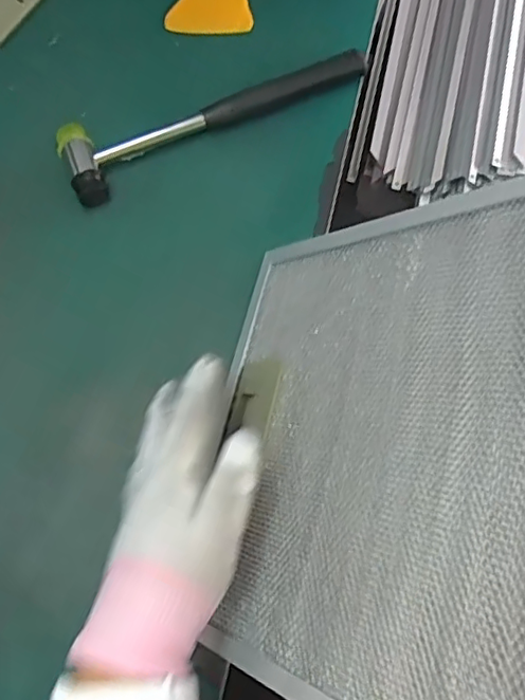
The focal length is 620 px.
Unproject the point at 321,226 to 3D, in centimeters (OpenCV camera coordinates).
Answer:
(4.4, -9.3, 46.6)

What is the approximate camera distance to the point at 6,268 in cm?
46.0

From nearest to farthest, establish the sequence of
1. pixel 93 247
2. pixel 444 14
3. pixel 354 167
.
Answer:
1. pixel 93 247
2. pixel 354 167
3. pixel 444 14

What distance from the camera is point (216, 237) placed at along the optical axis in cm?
46.6

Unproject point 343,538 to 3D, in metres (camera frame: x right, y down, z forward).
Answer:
(0.040, 0.094, 0.311)

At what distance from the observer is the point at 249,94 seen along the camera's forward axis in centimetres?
47.2

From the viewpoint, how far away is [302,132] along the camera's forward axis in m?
0.478

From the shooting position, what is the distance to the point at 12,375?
0.449 meters

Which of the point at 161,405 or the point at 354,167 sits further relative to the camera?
the point at 354,167

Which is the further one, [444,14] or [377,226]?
[444,14]

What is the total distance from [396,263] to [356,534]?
14.3 centimetres

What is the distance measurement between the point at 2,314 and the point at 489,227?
1.127ft

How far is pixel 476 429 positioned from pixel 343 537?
0.086 metres

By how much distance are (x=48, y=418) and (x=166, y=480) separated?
15.8 centimetres

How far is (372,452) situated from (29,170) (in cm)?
34.6

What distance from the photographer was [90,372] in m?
0.455

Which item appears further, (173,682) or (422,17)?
(422,17)

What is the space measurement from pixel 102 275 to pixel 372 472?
0.258 metres

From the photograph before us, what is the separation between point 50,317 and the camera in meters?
0.457

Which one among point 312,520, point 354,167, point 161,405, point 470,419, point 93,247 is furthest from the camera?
point 354,167

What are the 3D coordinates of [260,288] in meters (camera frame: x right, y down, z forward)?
(-0.001, -0.045, 0.445)

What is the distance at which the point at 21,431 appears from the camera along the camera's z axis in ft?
1.444

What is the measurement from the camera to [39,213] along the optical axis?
46.5cm
